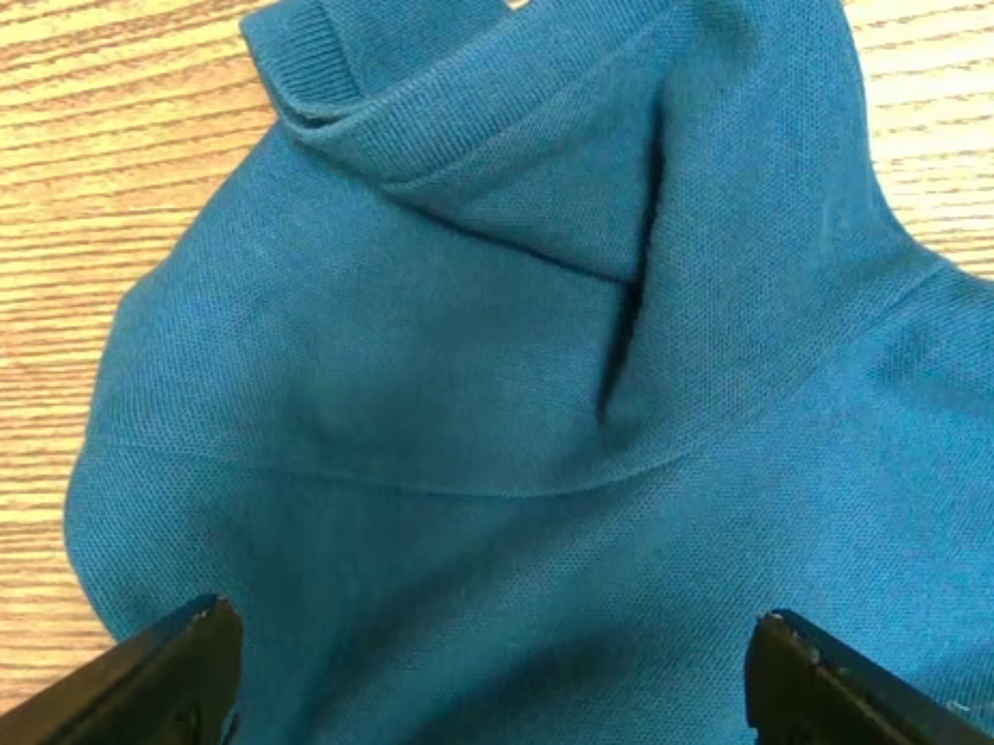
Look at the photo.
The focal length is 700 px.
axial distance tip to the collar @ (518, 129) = 86 millimetres
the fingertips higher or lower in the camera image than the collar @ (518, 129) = Lower
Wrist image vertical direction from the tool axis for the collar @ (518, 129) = Up
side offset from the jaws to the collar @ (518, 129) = 5 millimetres right
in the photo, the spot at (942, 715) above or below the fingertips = Below
